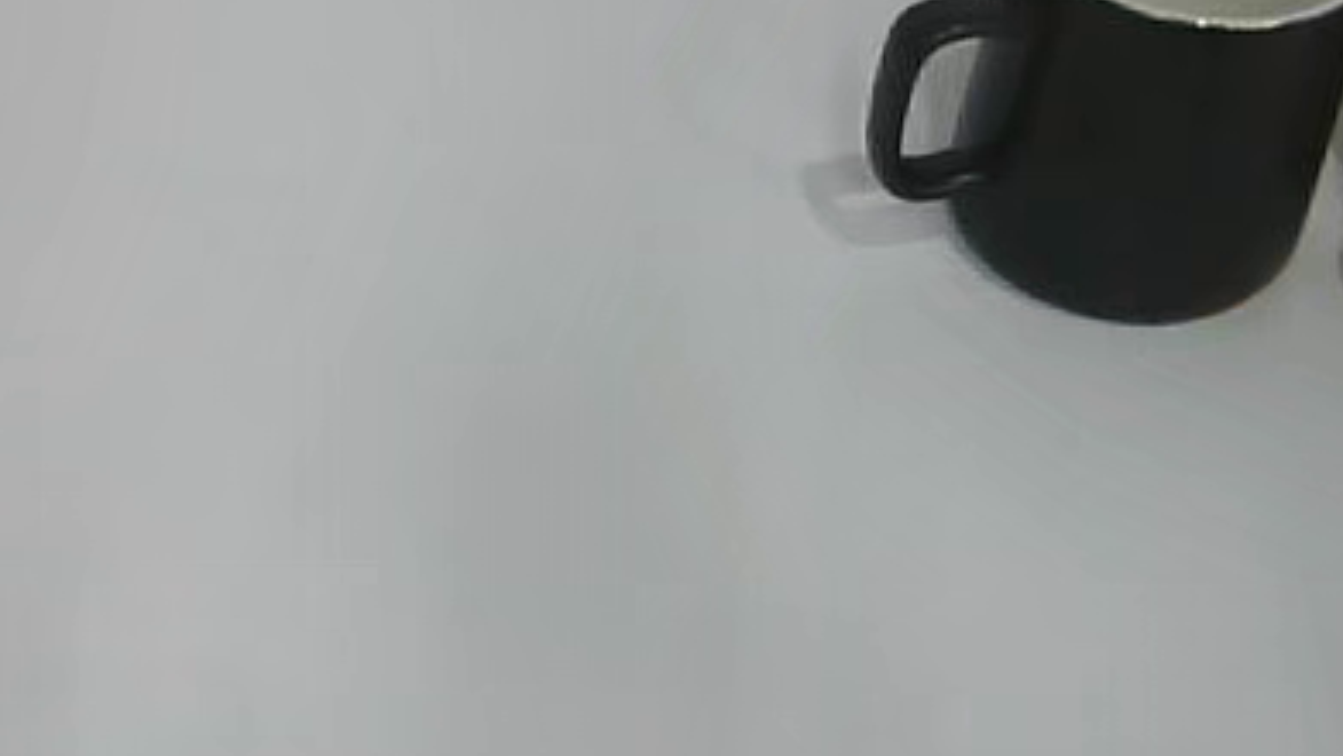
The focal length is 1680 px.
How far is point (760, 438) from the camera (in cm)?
38.6
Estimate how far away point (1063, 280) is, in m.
0.412
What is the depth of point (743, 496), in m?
0.374
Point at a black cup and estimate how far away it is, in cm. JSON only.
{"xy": [1172, 15], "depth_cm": 35.5}
